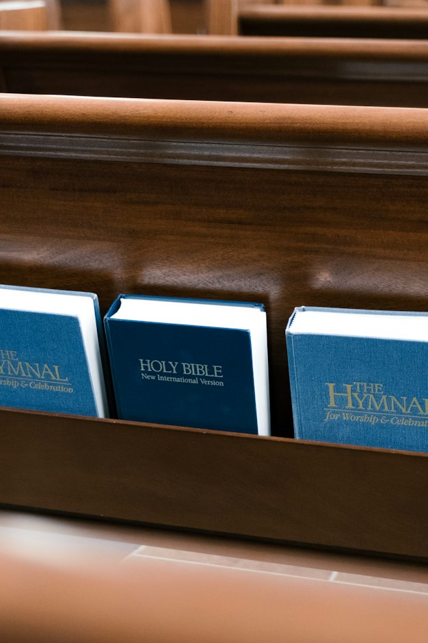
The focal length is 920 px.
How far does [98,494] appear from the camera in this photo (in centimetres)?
72

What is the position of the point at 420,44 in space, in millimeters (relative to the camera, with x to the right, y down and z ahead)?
(244, -327, 1110)

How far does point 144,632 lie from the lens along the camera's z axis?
1.79ft

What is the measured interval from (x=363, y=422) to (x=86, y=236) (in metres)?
0.25

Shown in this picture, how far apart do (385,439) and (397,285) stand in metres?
0.11

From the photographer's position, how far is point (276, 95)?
121 cm

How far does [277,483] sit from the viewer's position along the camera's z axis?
2.23ft

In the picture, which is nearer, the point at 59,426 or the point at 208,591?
the point at 208,591

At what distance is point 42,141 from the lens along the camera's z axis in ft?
2.23

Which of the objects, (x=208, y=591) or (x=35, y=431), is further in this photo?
(x=35, y=431)

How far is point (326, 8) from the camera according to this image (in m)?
1.61

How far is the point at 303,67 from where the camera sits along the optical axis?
3.80 feet

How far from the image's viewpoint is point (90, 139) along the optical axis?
2.19 ft

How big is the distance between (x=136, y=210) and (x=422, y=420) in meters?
0.26

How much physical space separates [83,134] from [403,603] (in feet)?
1.27

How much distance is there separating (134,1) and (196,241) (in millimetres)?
1578

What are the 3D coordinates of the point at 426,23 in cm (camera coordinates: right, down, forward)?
(34, -47, 148)

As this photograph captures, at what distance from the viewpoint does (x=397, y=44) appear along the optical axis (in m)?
1.12

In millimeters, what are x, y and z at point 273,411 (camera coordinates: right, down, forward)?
(47, 70, 724)

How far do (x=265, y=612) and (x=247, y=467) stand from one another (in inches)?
5.3
